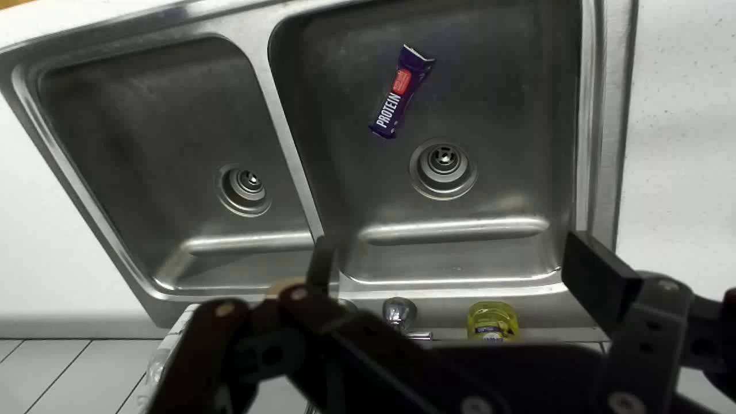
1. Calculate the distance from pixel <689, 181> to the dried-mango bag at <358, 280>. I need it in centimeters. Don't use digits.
not in the image
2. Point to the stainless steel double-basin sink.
<283, 126>
